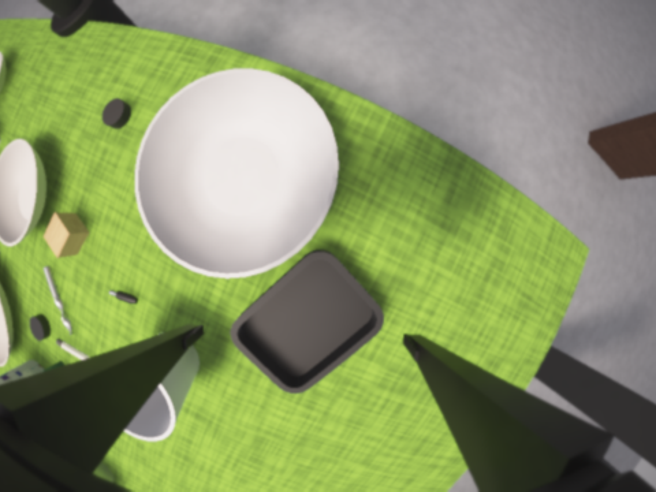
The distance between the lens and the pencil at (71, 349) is 24.4 cm.
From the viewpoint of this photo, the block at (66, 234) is 21.0 cm away.
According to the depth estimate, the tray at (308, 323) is 25.5 cm from the camera.
